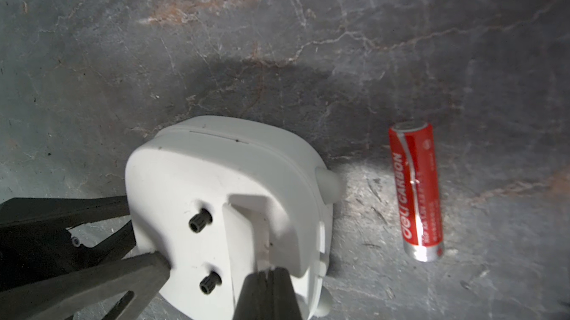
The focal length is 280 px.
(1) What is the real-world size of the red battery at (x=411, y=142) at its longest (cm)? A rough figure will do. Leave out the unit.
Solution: 5
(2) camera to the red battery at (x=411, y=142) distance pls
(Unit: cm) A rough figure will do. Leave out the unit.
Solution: 9
